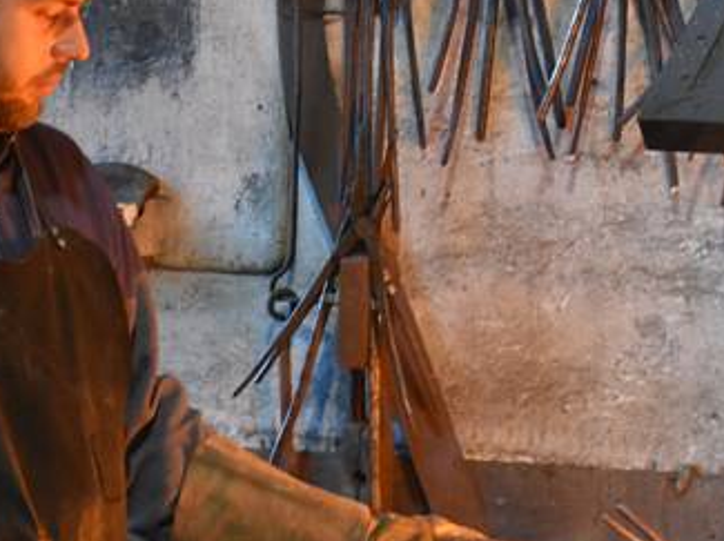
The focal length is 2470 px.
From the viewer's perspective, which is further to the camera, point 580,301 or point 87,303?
point 580,301

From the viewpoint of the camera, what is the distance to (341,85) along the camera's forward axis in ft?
13.4

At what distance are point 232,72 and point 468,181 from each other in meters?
0.46

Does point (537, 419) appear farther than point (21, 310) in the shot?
Yes

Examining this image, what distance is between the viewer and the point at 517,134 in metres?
4.09

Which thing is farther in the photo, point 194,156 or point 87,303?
point 194,156

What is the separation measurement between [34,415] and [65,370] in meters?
0.07

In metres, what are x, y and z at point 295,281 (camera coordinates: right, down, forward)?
(-0.11, 0.02, 4.22)

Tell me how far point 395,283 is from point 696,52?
4.31 feet

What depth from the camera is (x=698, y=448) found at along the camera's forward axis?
4.02 metres

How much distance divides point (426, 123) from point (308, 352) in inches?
17.1

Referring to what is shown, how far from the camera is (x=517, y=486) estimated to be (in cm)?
410

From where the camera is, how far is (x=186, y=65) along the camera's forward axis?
427cm

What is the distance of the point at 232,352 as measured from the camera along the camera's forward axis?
14.0 feet

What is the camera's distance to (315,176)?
4124 mm

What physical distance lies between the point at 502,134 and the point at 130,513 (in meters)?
1.37

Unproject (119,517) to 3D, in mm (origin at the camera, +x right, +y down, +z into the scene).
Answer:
(-269, 274, 2740)

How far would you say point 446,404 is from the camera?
13.5ft

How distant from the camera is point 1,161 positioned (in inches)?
107

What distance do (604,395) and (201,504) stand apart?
4.26ft

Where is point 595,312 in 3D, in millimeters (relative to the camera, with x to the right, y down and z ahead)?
(387, 70, 4069)
